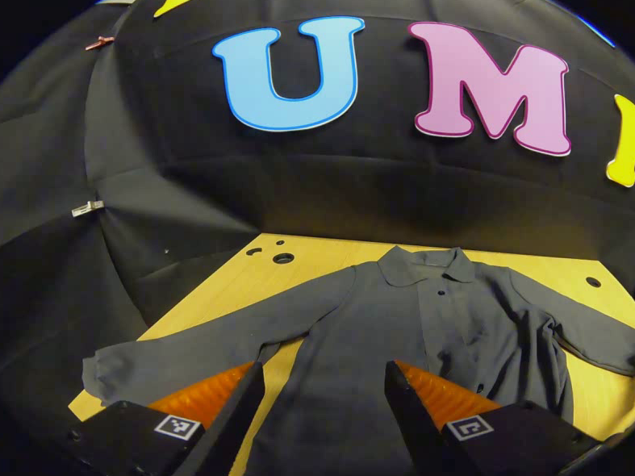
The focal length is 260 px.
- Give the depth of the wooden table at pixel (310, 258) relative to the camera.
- 23.9 in
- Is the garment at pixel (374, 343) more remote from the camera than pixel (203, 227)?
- no
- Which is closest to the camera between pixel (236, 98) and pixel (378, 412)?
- pixel (378, 412)
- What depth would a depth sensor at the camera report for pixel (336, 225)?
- 25.9 in
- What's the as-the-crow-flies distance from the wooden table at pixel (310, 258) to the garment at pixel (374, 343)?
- 12.3 in
